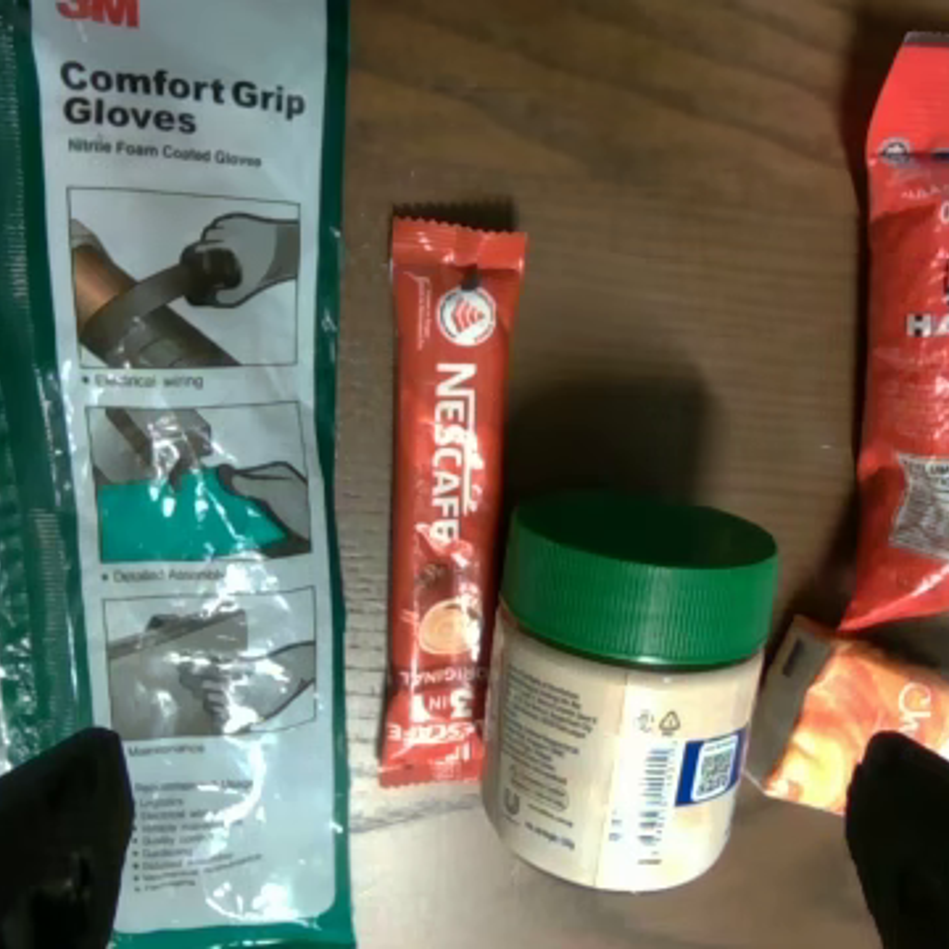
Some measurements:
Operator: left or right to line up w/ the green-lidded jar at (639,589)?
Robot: right
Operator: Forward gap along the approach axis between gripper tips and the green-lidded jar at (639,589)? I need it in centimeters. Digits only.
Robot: 8.3
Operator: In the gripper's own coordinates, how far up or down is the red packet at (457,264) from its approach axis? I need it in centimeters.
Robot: 2.6 up
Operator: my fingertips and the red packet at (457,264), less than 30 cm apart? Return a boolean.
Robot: True
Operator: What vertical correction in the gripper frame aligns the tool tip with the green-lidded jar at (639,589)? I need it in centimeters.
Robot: 3.0 down
